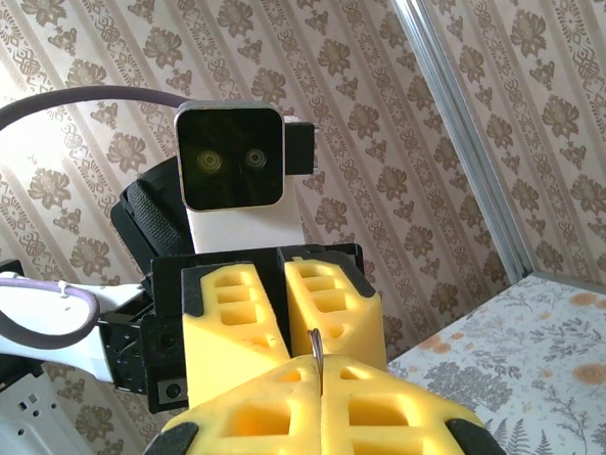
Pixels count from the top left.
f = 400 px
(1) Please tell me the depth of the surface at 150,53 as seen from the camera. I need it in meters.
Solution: It's roughly 0.710 meters from the lens.
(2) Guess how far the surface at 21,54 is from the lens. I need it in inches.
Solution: Somewhere near 26.5 inches.
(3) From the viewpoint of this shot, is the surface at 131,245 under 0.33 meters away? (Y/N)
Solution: Y
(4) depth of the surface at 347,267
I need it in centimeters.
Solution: The camera is 15.0 centimeters from the surface at 347,267.
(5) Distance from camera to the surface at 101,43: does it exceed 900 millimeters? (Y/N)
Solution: N
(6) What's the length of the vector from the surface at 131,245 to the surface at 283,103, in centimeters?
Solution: Just about 56.3 centimeters.
